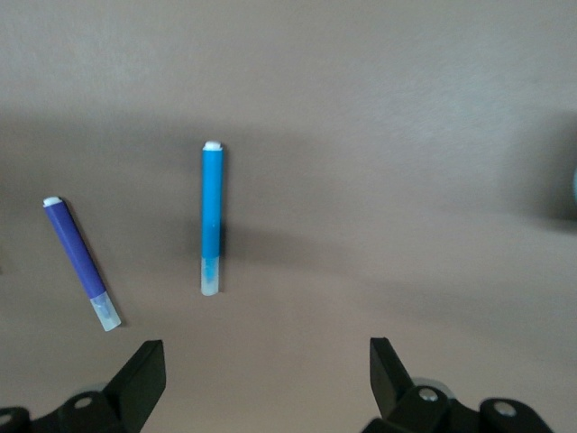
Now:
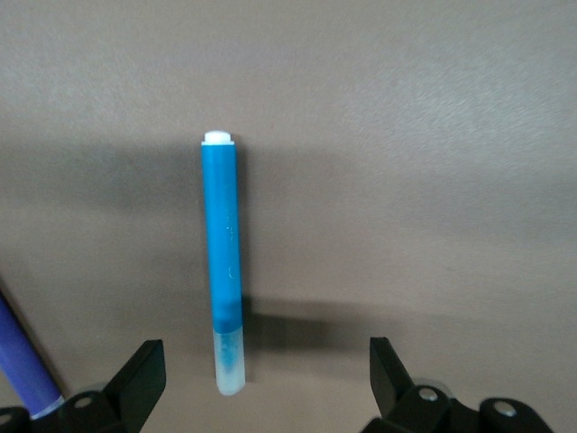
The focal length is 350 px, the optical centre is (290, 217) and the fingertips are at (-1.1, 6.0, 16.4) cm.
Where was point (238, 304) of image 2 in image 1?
[218, 238]
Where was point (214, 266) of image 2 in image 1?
[205, 217]
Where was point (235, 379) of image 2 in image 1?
[212, 286]
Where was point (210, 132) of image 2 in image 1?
[208, 141]
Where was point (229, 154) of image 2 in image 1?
[219, 156]
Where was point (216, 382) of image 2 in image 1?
[200, 287]
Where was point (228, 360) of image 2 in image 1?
[209, 274]
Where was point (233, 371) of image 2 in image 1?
[212, 281]
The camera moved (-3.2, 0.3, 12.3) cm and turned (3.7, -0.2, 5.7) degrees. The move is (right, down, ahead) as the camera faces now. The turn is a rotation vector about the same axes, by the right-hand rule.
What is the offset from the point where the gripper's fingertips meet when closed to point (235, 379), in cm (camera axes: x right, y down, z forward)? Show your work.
Match in image 1: (212, 286)
Lens distortion: small
With the camera's turn undone = (212, 286) rotated by (-3.7, 0.2, -5.7) degrees = (221, 317)
Disparity in y = 317 - 379 = -62 px
Pixels from centre = 317 - 217 = 100 px
Depth = (focal length * move down - pixels from centre * move ahead) / disparity = (350 * 0.3 - 100 * 12.3) / (-62) = (105 - 1230) / (-62) = -1125 / (-62) = 18.1 cm
Right of the camera = (x - centre x) * depth / focal length = (235 - 290) * 18.1 / 350 = -2.8 cm
Down from the camera = (y - centre y) * depth / focal length = (379 - 217) * 18.1 / 350 = 8.4 cm
Offset = (right, down, depth) - fingertips = (-2.8, 8.4, 18.1) - (-1.1, 6.0, 16.4) = (-1.7, 2.4, 1.7) cm
Between the fingers? no
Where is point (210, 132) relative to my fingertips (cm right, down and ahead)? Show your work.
Match in image 1: (208, 141)
Lens distortion: small
With the camera's turn undone = (208, 141) rotated by (-3.7, 0.2, -5.7) degrees = (204, 173)
Disparity in y = 173 - 132 = 41 px
Pixels from centre = 173 - 217 = -44 px
Depth = (focal length * move down - pixels from centre * move ahead) / disparity = (350 * 0.3 - (-44) * 12.3) / 41 = (105 - (-541.2)) / 41 = 646.2 / 41 = 15.8 cm
Right of the camera = (x - centre x) * depth / focal length = (210 - 290) * 15.8 / 350 = -3.6 cm
Down from the camera = (y - centre y) * depth / focal length = (132 - 217) * 15.8 / 350 = -3.8 cm
Offset = (right, down, depth) - fingertips = (-3.6, -3.8, 15.8) - (-1.1, 6.0, 16.4) = (-2.5, -9.8, -0.6) cm
Between the fingers? no
